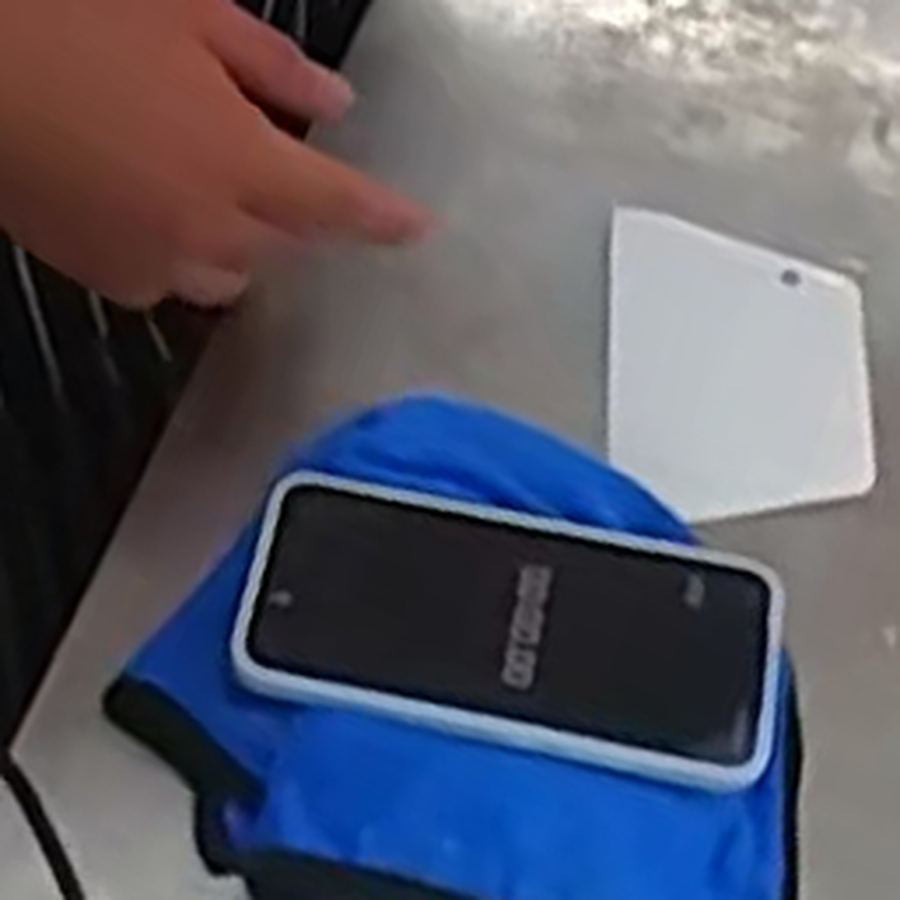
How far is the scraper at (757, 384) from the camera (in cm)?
69.0
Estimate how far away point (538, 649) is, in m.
0.60
